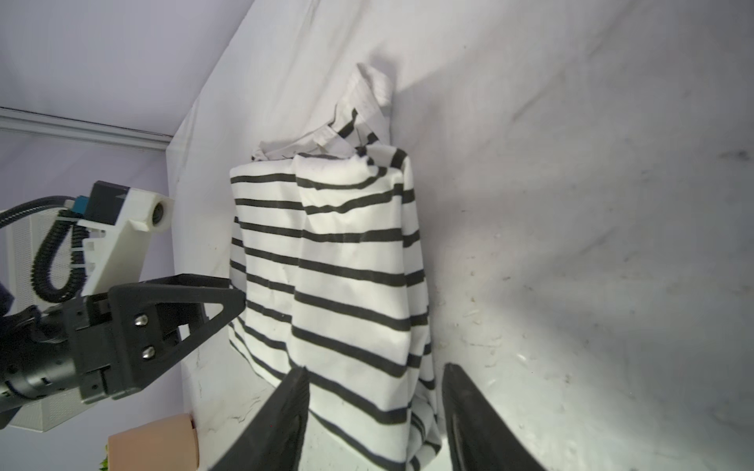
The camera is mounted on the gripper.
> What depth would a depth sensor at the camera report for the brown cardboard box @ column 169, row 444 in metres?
0.482
